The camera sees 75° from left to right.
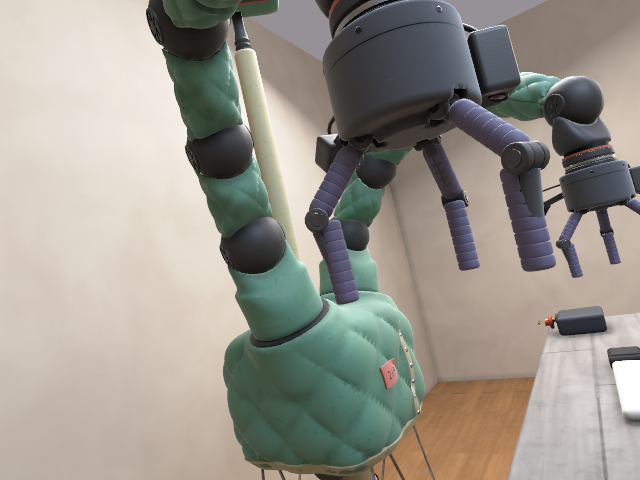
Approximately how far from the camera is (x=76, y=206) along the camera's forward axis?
1305 millimetres

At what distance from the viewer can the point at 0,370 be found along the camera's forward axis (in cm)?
104.9

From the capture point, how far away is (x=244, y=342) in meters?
0.815

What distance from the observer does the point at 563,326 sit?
1.204m

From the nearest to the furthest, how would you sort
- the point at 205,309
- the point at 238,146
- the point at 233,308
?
the point at 238,146, the point at 205,309, the point at 233,308

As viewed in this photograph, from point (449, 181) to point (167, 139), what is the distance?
5.246ft

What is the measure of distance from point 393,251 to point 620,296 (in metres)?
1.548

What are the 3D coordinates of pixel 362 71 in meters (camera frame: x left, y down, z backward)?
(-0.022, -0.087, -0.214)

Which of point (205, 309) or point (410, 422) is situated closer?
point (410, 422)

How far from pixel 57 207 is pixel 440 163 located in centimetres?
131.6

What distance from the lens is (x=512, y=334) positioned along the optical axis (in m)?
3.132

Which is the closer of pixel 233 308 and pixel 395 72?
pixel 395 72

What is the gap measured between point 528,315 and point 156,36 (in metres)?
3.189

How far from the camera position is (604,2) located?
8.978ft

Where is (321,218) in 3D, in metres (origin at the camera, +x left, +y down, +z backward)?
(-0.001, -0.012, -0.235)

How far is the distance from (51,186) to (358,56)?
133.5 cm

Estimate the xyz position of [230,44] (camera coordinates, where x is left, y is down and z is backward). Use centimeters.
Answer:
(46.8, -102.2, -216.8)

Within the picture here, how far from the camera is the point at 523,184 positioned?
181 mm

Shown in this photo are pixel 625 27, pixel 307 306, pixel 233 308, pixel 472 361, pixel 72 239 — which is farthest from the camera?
pixel 472 361

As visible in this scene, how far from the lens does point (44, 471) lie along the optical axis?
1076 millimetres

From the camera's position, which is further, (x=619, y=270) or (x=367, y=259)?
(x=619, y=270)

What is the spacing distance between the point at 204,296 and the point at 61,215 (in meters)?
0.585

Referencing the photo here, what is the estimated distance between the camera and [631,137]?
2696 millimetres
